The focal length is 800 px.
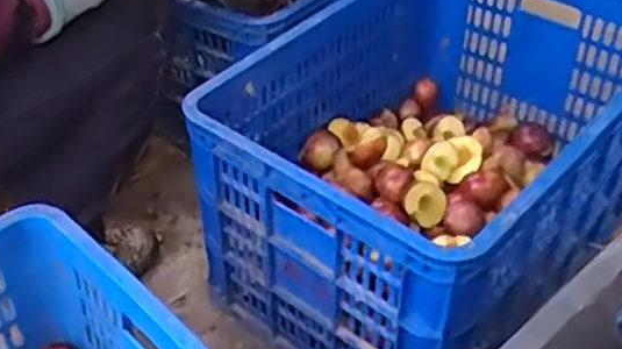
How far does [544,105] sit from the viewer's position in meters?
1.178

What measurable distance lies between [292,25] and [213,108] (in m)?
0.182

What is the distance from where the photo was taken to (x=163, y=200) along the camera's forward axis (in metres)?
1.177

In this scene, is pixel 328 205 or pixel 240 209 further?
pixel 240 209

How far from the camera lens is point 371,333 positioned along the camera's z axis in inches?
33.12

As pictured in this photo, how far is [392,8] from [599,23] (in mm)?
267

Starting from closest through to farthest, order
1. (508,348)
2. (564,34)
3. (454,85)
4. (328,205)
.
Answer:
(508,348)
(328,205)
(564,34)
(454,85)

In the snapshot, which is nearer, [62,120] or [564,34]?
[62,120]

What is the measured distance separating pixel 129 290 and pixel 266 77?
374 mm

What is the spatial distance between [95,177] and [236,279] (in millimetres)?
214

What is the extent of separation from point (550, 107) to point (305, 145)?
0.366m

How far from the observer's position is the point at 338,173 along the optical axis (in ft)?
3.318

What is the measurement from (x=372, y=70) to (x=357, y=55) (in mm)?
56

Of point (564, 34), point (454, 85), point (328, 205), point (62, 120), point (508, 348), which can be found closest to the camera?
point (508, 348)

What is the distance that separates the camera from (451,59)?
126.3 cm

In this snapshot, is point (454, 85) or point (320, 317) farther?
point (454, 85)

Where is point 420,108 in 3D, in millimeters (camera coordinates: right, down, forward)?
(171, -104, 1282)

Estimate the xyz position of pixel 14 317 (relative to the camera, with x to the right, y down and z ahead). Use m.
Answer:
(-0.293, 0.141, 0.776)

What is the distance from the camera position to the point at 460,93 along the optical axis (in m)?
1.275

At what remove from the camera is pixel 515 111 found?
119.9cm

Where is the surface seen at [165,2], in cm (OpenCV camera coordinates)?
(-16.0, -19.0, 87.4)

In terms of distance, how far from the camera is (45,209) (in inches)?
28.34

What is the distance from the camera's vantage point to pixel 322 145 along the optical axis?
3.494ft
